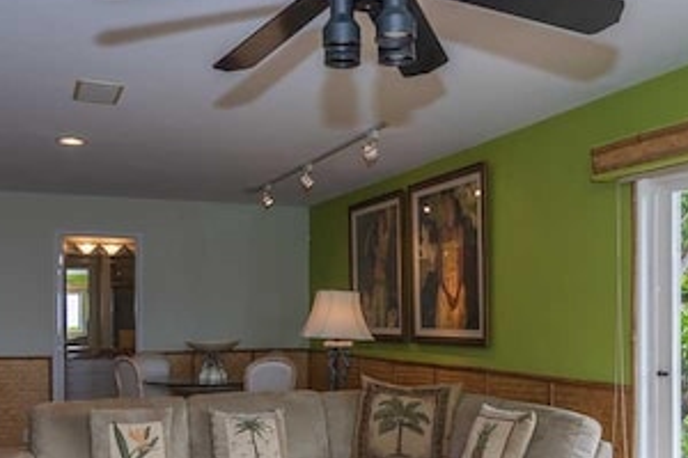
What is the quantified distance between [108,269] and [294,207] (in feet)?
6.78

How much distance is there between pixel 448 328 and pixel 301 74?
2.35 m

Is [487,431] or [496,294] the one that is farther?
[496,294]

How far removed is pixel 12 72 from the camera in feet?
11.3

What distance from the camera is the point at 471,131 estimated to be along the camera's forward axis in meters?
4.72

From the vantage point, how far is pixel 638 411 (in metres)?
3.72

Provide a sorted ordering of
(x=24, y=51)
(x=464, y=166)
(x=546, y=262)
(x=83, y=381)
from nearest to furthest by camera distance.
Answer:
(x=24, y=51)
(x=546, y=262)
(x=464, y=166)
(x=83, y=381)

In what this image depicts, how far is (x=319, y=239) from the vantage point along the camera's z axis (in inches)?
294

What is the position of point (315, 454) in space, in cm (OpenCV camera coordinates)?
(-17, 131, 422)

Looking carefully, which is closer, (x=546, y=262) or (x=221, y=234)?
(x=546, y=262)

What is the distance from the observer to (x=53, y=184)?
6.26m

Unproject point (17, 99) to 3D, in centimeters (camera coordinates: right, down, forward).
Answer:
(-169, -66, 388)

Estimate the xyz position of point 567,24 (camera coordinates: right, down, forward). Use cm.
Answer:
(56, -51, 200)

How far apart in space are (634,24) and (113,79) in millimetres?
2268

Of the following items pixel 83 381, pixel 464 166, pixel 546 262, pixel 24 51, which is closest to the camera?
pixel 24 51

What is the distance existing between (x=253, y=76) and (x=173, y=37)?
0.61 metres

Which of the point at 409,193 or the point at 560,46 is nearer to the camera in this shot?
the point at 560,46

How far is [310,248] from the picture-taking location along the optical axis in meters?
7.69

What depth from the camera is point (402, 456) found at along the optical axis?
13.2 ft

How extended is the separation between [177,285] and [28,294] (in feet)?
4.43

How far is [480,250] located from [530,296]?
1.85 ft

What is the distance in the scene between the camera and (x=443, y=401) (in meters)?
4.11

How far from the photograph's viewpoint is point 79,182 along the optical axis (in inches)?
243
